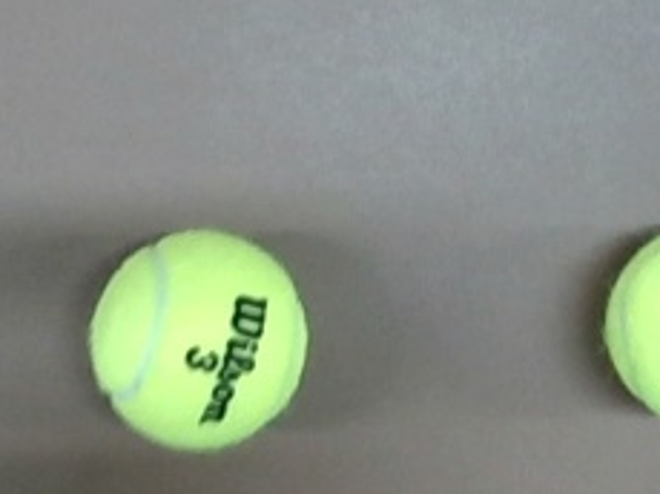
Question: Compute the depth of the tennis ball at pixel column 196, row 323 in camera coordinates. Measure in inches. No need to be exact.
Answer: Around 13 in.

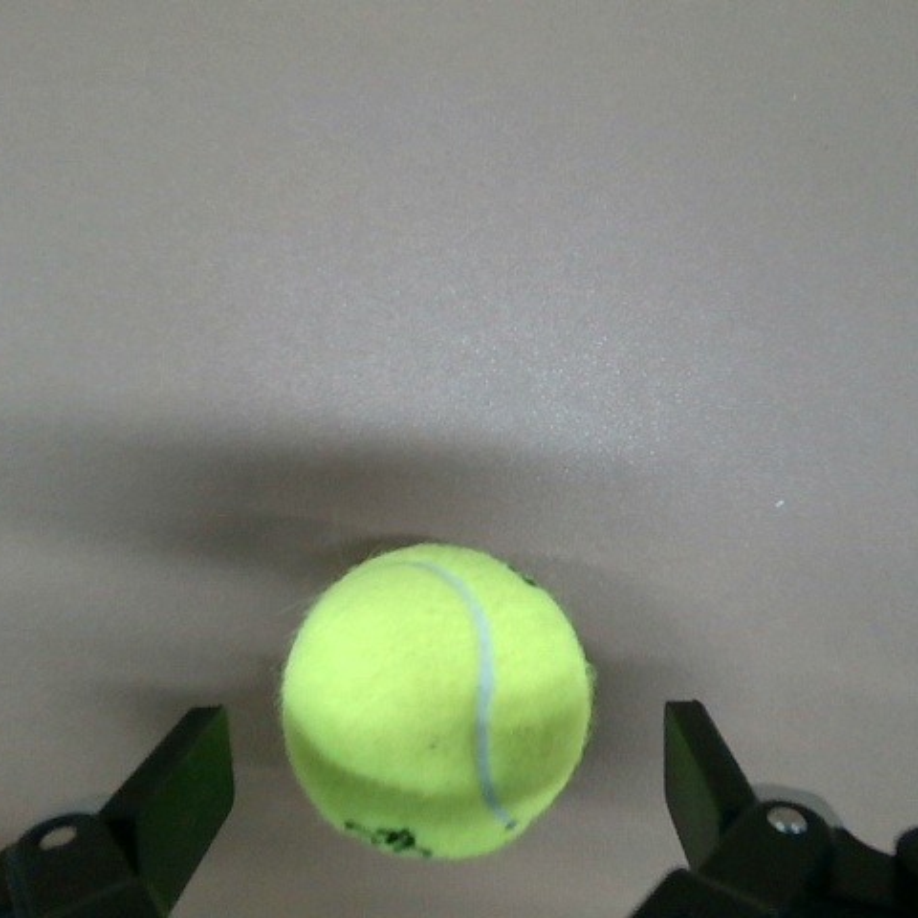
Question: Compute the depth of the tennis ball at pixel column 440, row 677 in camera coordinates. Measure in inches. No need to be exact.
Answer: Around 6 in.

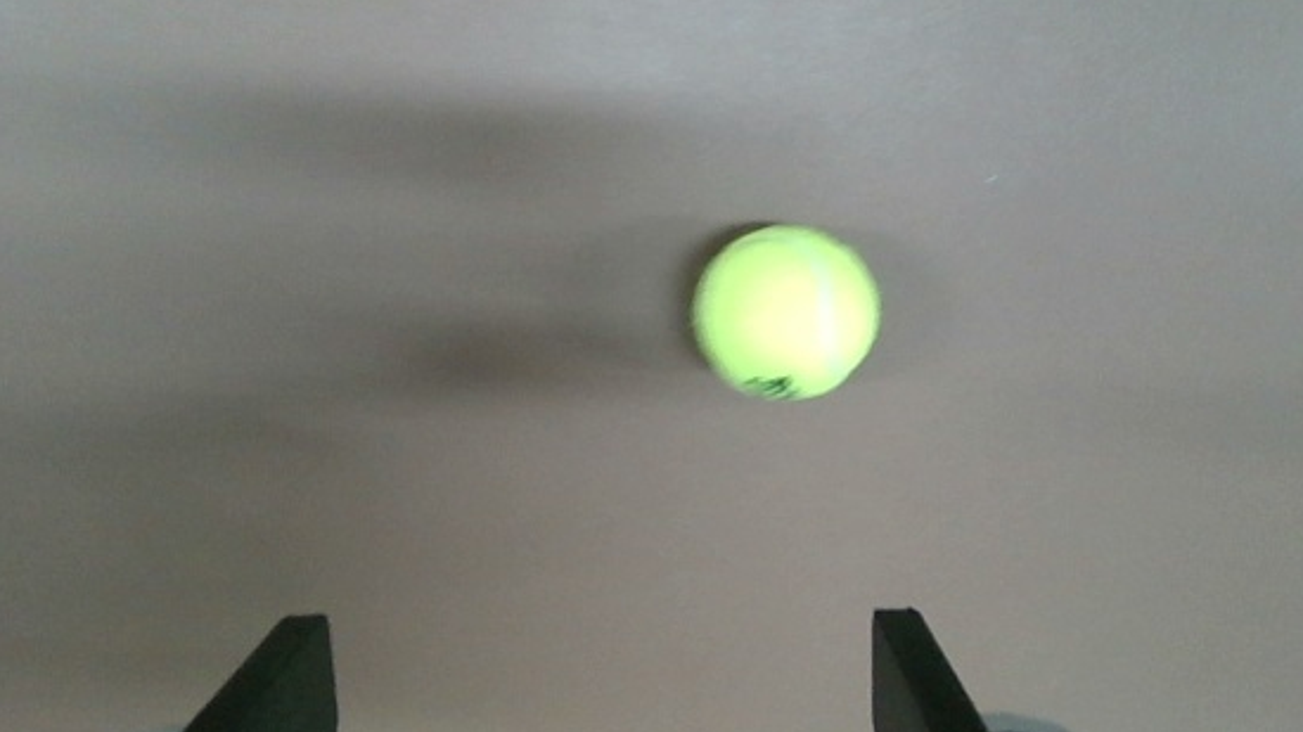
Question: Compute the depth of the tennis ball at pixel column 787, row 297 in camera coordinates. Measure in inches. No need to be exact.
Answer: Around 13 in.

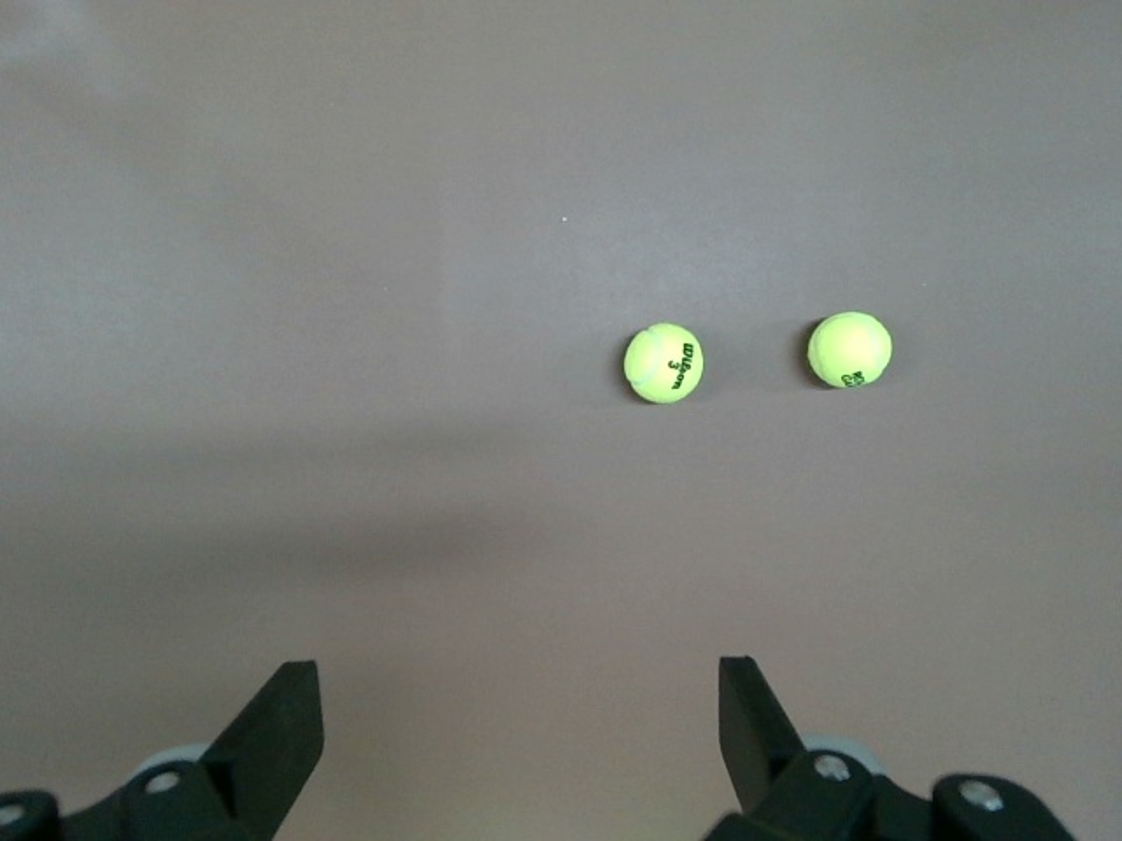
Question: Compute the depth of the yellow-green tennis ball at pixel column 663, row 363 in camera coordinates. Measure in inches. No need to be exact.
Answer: Around 23 in.

